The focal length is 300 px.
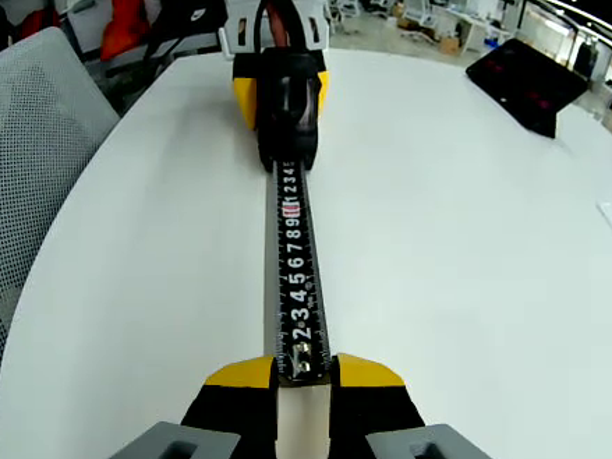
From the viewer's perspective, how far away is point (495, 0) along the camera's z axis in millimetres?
3144

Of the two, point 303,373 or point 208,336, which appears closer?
point 303,373

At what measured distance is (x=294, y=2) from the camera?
0.205 m

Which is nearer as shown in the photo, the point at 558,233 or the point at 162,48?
the point at 558,233

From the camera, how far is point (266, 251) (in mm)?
174

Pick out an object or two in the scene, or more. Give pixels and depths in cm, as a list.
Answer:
- tape measure (289, 112): 18.9 cm

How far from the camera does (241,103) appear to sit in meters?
0.237

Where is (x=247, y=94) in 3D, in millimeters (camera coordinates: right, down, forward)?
(-50, -114, 228)

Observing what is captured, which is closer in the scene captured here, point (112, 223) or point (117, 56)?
point (112, 223)

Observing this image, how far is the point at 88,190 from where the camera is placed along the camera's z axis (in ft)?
0.660

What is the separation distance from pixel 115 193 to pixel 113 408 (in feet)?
0.537

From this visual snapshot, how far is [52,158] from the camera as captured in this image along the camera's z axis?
20.8cm

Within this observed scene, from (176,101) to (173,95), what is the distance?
0.023 metres

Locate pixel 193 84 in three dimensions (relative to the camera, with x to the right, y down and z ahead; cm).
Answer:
(-15.6, -19.7, 35.0)

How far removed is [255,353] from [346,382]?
0.061 meters

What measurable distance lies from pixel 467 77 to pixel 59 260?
655 mm

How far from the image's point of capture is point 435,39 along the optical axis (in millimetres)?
3293

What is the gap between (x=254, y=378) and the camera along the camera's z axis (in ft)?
0.285
